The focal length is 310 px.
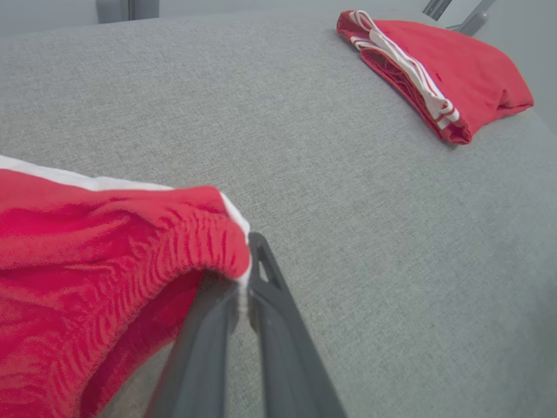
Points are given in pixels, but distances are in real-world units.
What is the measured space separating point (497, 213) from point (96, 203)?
0.326m

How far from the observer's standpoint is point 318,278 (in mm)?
188

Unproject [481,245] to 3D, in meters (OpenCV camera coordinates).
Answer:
(0.167, 0.030, 0.265)

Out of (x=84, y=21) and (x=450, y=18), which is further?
(x=450, y=18)

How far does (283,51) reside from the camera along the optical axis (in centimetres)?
30.2

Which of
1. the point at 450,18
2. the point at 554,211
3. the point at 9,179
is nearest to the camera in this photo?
the point at 9,179

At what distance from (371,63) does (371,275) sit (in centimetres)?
23.6

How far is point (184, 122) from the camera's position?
21.0 cm

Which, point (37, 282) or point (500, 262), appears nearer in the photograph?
point (37, 282)

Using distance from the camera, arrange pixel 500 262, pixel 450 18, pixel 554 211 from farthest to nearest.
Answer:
1. pixel 450 18
2. pixel 554 211
3. pixel 500 262

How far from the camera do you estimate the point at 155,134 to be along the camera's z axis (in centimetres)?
19.6

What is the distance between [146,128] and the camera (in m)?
0.196

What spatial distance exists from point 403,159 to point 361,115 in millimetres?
54

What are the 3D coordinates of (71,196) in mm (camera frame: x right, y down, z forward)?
(-102, -6, 141)

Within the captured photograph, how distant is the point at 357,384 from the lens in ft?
0.561

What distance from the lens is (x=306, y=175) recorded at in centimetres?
22.4

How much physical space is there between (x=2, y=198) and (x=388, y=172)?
0.256 metres

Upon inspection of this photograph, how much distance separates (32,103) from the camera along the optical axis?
0.586 ft

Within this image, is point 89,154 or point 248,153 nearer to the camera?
point 89,154

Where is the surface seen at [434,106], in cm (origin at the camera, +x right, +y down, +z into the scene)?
(14.4, -9.5, 29.9)

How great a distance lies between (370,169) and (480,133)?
0.185 m

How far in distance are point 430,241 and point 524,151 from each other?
0.237 meters

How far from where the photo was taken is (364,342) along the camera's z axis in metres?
0.183
